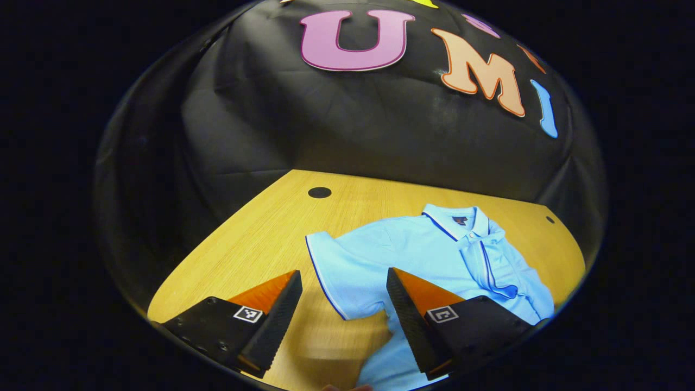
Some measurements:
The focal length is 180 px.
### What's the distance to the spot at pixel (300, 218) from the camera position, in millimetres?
313

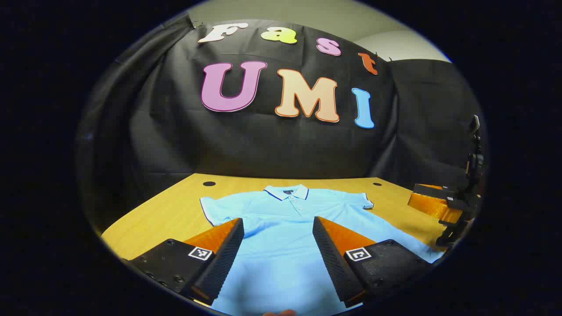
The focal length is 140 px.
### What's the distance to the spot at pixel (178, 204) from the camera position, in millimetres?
312

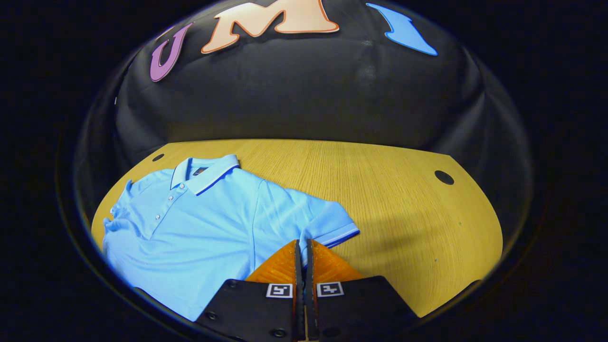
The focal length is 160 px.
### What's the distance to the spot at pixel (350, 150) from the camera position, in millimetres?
364

